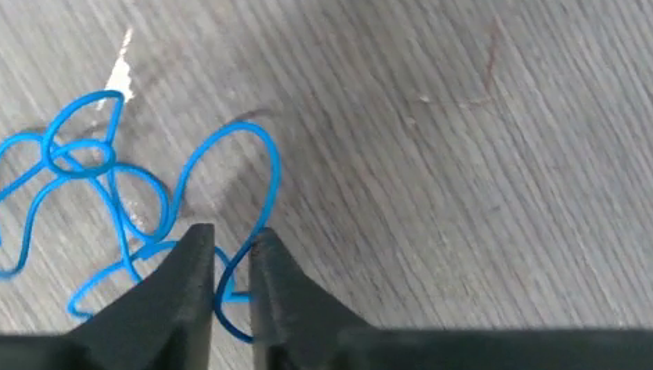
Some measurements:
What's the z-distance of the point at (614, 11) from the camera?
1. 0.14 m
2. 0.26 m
1
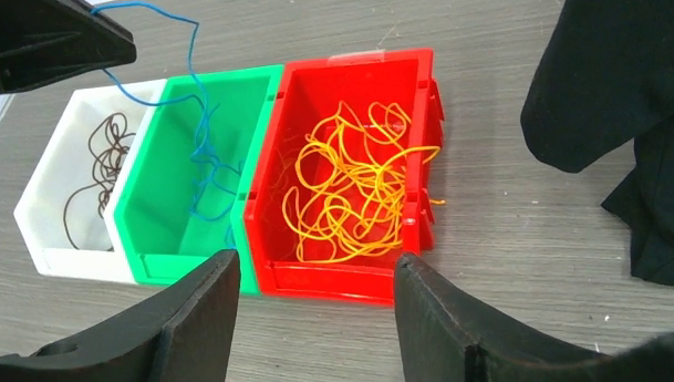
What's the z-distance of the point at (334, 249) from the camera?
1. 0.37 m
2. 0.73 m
1
